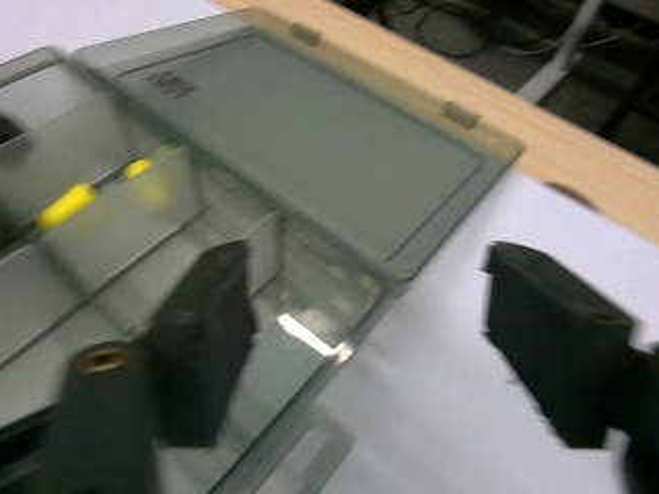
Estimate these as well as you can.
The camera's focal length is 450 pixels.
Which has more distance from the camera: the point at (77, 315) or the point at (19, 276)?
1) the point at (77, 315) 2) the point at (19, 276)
1
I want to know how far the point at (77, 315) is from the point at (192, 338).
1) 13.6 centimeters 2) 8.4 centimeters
1
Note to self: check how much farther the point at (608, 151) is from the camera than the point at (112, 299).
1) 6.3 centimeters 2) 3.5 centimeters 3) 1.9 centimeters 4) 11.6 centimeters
4
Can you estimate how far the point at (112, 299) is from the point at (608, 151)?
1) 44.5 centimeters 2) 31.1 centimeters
2
